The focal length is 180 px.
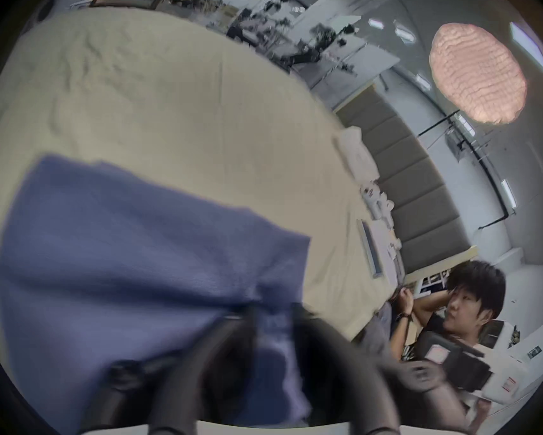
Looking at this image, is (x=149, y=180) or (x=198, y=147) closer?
(x=149, y=180)

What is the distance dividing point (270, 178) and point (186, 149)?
0.121m

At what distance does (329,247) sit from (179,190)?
0.775 ft

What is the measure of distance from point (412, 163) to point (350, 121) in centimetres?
50.0

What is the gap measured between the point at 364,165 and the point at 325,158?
0.887ft

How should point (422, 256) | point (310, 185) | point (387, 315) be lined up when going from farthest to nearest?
1. point (422, 256)
2. point (387, 315)
3. point (310, 185)

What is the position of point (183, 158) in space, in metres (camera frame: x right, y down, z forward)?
(-0.090, -0.061, 0.167)

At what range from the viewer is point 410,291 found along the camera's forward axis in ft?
2.002

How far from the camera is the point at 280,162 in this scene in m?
0.289

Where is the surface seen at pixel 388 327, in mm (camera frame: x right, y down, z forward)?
(416, 386, 474)

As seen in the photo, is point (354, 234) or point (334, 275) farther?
point (354, 234)

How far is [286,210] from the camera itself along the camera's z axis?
0.245 metres

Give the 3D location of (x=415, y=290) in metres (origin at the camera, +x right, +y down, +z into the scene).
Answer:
(0.658, 0.326, 0.607)

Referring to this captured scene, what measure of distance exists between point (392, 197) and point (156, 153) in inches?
37.91

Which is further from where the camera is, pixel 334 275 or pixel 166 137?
pixel 334 275

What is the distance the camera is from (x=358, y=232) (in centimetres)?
40.5

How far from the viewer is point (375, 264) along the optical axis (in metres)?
0.401

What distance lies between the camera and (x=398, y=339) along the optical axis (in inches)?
17.37

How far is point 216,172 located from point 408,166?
945 millimetres

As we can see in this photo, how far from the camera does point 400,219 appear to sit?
73.7cm

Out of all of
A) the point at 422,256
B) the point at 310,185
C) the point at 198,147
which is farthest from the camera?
the point at 422,256

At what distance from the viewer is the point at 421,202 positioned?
66.1 cm

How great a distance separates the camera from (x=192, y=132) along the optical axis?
0.616 ft
